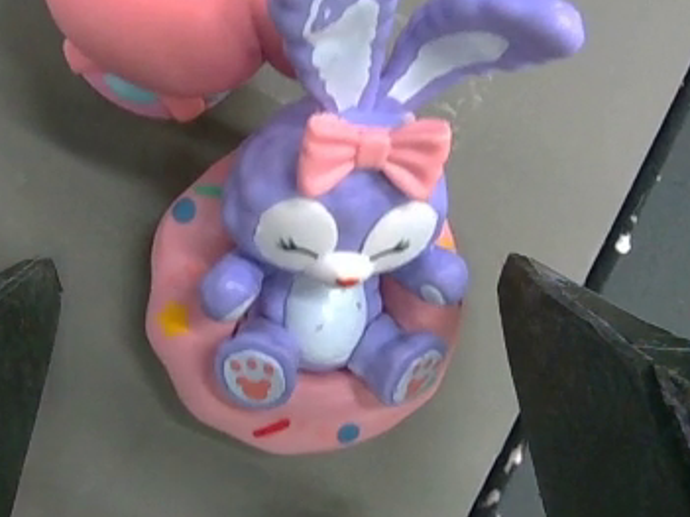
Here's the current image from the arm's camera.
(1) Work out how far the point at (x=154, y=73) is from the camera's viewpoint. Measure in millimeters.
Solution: about 113mm
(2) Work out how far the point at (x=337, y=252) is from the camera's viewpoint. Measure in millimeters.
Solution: about 121mm
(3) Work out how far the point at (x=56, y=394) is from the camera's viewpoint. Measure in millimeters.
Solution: about 151mm
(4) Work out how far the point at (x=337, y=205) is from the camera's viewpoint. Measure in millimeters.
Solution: about 114mm
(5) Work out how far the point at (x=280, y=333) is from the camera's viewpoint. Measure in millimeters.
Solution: about 134mm
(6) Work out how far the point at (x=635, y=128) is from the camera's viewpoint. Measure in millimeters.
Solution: about 182mm
